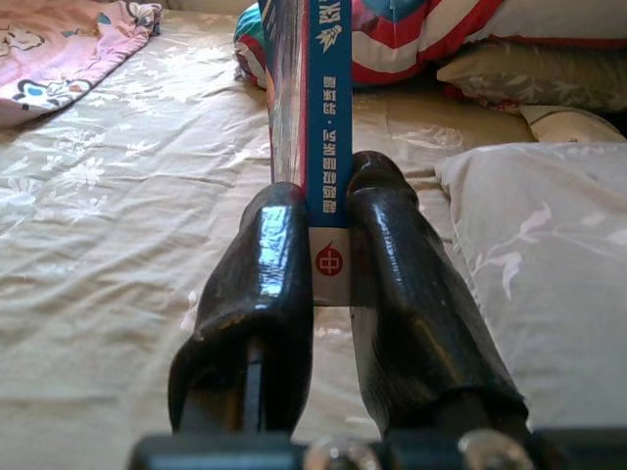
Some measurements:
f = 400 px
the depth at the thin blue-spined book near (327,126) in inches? 3.3 inches
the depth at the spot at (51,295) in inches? 18.7 inches
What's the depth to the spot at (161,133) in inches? 30.2 inches
